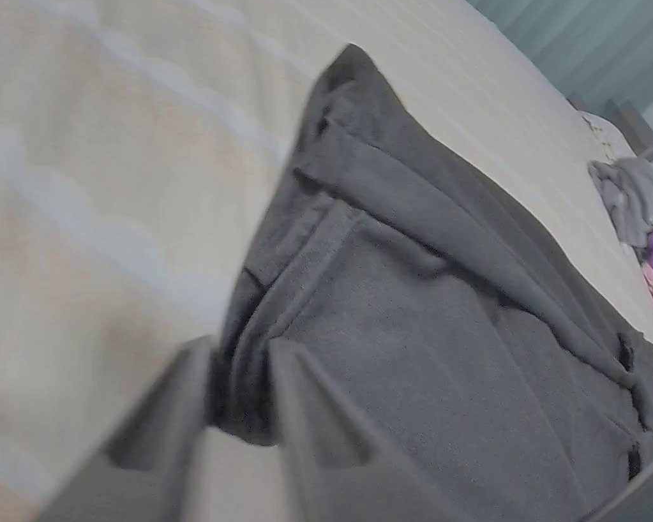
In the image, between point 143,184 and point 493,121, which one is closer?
point 143,184

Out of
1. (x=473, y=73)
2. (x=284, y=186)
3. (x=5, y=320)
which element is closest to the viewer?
(x=5, y=320)

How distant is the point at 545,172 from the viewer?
1.254 feet

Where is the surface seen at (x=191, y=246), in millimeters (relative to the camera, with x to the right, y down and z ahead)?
(-44, -4, 102)

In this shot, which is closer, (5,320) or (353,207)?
(5,320)

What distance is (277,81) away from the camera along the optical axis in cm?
15.7

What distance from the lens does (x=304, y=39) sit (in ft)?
0.625

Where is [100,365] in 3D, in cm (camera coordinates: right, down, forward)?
(-5.8, 3.1, 7.6)

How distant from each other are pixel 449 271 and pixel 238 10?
0.203 metres

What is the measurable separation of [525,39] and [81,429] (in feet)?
6.170

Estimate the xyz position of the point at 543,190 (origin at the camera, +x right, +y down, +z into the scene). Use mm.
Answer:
(244, -64, 344)

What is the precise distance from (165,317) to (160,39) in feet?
0.425

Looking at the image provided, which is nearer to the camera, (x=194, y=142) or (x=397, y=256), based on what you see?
(x=194, y=142)

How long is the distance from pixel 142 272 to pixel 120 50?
10.2cm

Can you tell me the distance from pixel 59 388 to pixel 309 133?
0.145m

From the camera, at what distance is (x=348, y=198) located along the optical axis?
15.5cm

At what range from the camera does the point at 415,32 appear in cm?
33.4

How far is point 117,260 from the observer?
0.086m

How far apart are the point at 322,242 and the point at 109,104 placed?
104mm

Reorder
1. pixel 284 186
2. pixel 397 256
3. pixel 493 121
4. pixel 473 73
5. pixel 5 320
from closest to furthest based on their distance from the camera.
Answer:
pixel 5 320
pixel 284 186
pixel 397 256
pixel 493 121
pixel 473 73

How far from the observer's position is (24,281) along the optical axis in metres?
0.068

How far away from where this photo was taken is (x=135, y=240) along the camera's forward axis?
0.091 m

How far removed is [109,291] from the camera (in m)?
0.082
